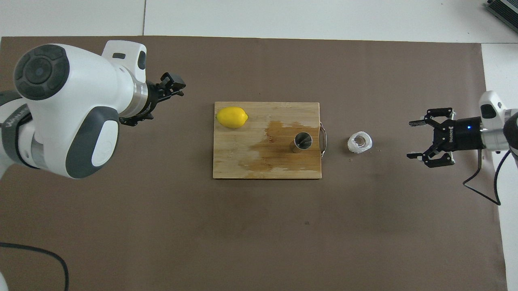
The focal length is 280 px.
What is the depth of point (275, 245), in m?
0.844
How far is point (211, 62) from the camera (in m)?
0.922
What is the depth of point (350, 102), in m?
0.899
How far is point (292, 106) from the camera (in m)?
0.883
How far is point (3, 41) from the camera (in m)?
0.930
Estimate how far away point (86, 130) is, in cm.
37.4
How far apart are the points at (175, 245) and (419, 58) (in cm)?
98.9
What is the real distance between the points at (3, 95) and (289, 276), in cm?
77.6
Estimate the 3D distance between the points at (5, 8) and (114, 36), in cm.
39.1
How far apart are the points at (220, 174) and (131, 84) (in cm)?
45.1
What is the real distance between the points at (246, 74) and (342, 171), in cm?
44.1
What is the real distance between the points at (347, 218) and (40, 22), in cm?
120.4
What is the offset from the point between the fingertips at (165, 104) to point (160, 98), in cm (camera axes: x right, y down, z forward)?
1.8, 0.1, -8.7
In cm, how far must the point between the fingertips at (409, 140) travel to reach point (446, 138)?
9.2
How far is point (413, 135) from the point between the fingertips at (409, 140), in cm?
17.3
